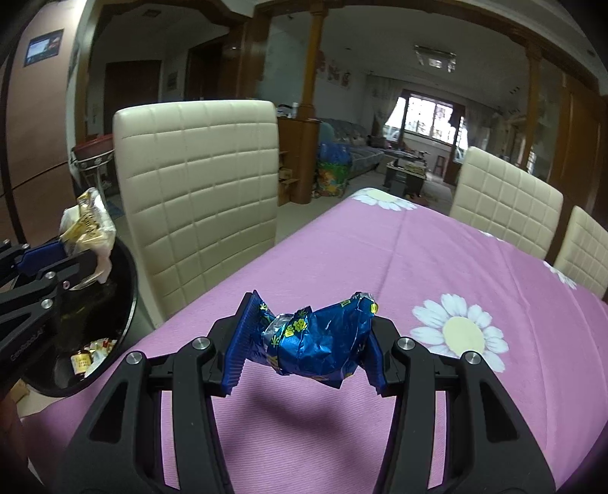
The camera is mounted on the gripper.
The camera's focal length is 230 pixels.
**Question:** Taking depth into account, what's the distance between point [336, 49] and point [342, 310]?
**Answer:** 4643 mm

**Question:** Taking depth into account, what's the distance between point [141, 96] and point [190, 282]?
**Answer:** 3965 mm

**Question:** Taking depth into account, what's the distance between point [259, 244] and point [467, 124]?
**Answer:** 5526 mm

**Question:** depth from camera for point [190, 282]
**Answer:** 472 mm

**Question:** What's the camera's distance to point [336, 49]?
**Answer:** 3098 mm

**Question:** Need to know the nearer one: point [342, 310] or point [259, 244].
**Answer:** point [342, 310]

